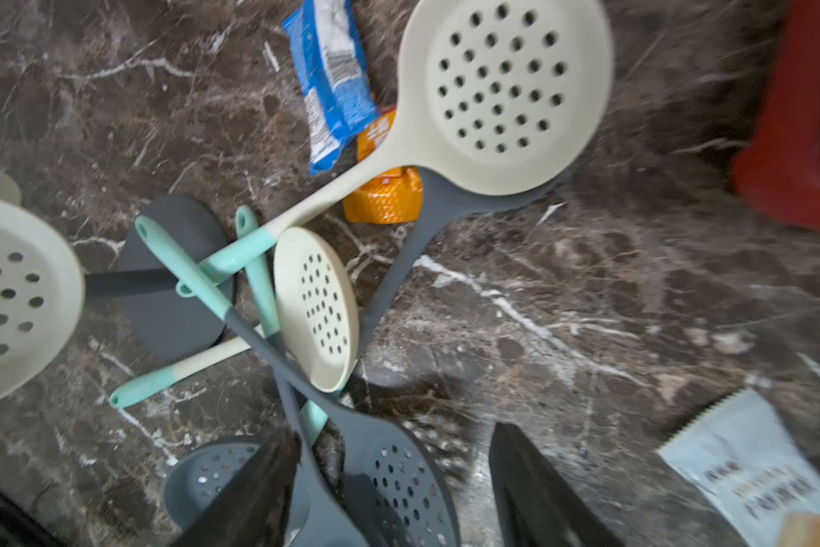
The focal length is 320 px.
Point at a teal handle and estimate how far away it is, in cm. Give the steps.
Location: (158, 241)
Opposite edges: (136, 219), (226, 313)
Size in the image = sqrt((226 - 136)^2 + (313 - 219)^2) = 130 px
Actual size ≈ 10.1 cm
Depth = focal length * actual size / size in the image = 320 * 10.1 / 130 = 24.9 cm
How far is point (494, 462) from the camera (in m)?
0.093
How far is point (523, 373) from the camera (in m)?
0.200
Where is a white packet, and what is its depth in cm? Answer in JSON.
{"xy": [733, 453], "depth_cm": 15.9}
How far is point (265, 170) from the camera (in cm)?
25.8
